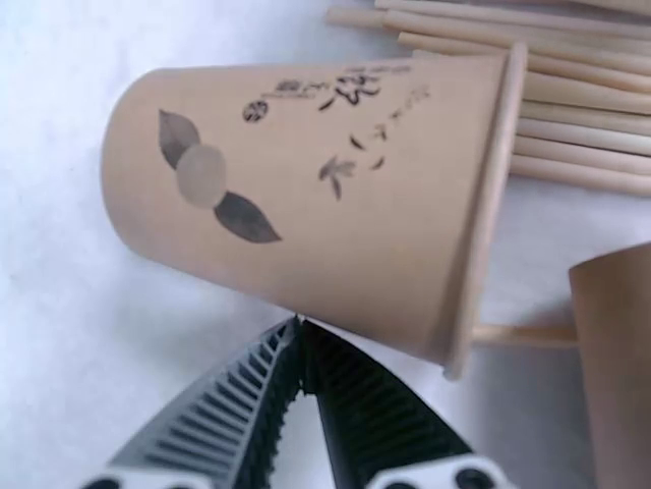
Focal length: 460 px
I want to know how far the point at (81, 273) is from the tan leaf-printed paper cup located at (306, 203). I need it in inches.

roughly 3.5 in

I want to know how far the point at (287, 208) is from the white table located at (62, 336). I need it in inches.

roughly 3.7 in

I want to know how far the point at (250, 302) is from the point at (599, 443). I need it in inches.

roughly 3.7 in

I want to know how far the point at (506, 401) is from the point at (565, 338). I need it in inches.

roughly 1.0 in

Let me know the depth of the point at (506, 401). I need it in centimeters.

roughly 12.9 cm

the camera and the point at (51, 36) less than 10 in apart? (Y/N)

Y

